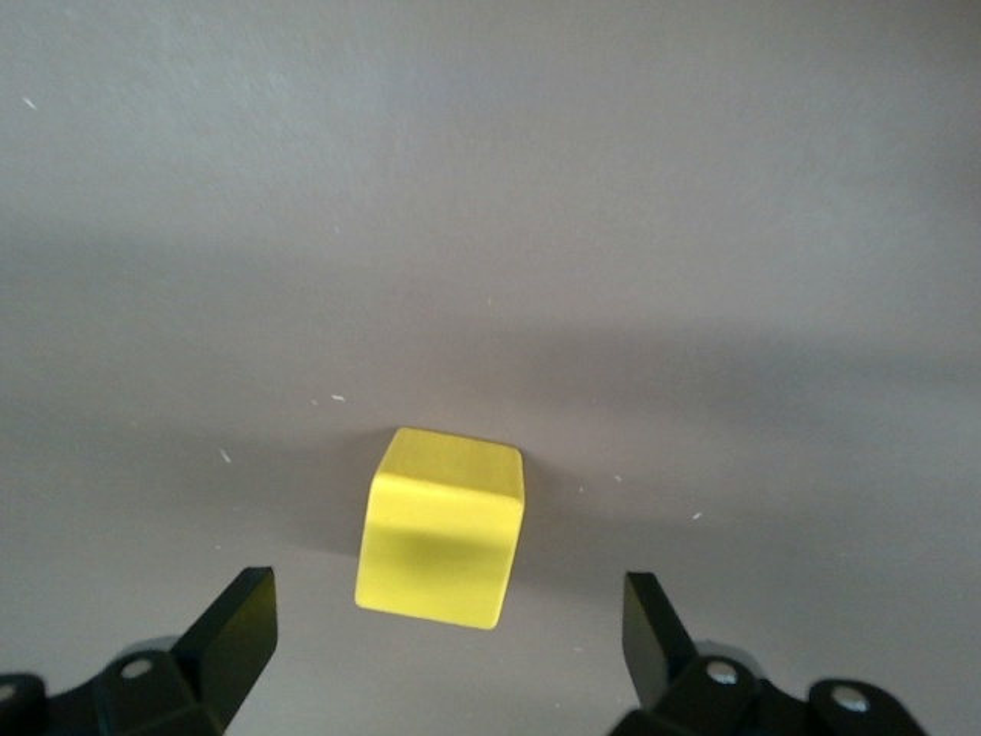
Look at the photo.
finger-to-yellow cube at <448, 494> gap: 0.033 meters
